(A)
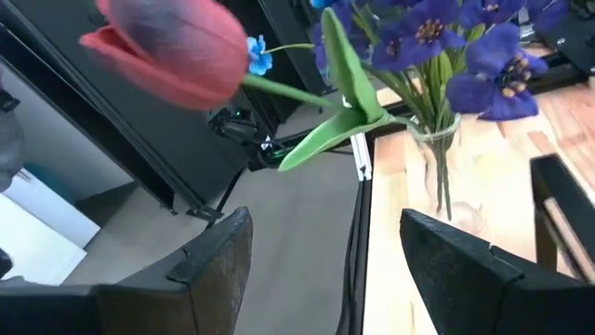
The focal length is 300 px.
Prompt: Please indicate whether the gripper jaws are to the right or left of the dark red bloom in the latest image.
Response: right

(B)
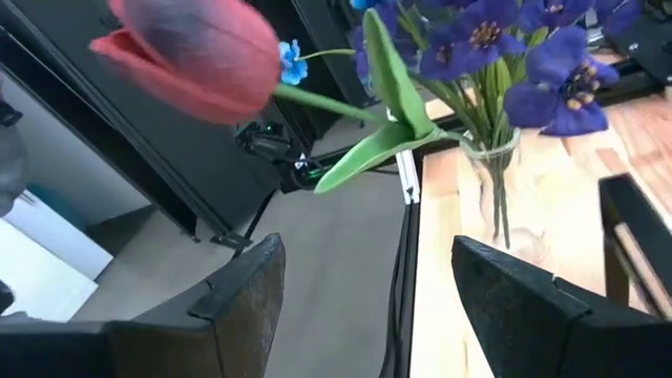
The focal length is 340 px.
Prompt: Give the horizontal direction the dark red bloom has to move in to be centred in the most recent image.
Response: right

